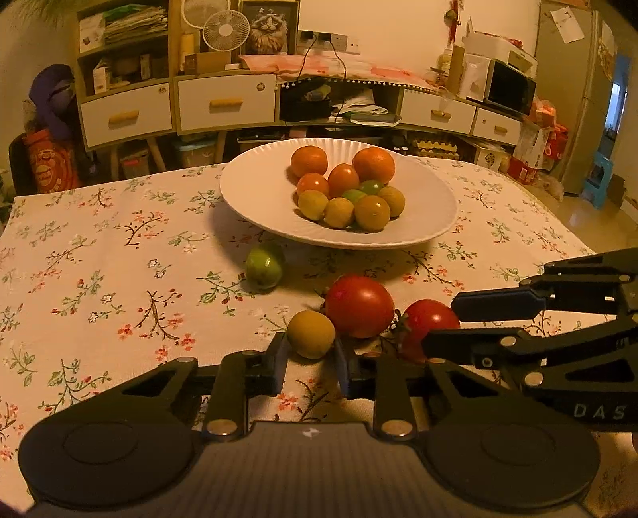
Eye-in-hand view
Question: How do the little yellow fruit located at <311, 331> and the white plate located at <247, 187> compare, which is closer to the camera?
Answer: little yellow fruit

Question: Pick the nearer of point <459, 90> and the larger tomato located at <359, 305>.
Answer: larger tomato located at <359, 305>

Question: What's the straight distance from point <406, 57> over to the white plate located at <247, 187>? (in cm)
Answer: 149.7

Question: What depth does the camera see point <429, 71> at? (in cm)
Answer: 121.6

